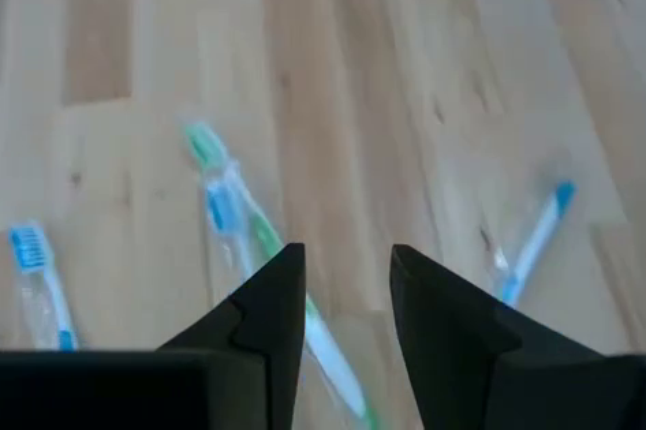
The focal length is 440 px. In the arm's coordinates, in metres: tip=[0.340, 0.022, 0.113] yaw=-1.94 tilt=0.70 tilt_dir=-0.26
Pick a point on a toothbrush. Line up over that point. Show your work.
Toothbrush: pixel (30, 246)
Going straight down, the gripper lands at: (348, 301)
Offset right in the picture ~ -0.168 m
Offset up in the picture ~ 0.027 m
Picture right, in the arm's axes = (cos(yaw), sin(yaw)) = (cos(-1.94), sin(-1.94)) = (-0.361, -0.933)
Picture up, in the arm's axes = (-sin(yaw), cos(yaw)) = (0.933, -0.361)
Move = offset right * picture right + offset up * picture up = -0.168 * (-0.361, -0.933) + 0.027 * (0.933, -0.361) = (0.086, 0.147) m
New position = tip + move = (0.340, 0.022) + (0.086, 0.147) = (0.426, 0.169) m
Distance to move = sqrt(0.086**2 + 0.147**2) = 0.170 m
Lined up before the move (within 0.02 m)? 0.170 >= 0.02, so no
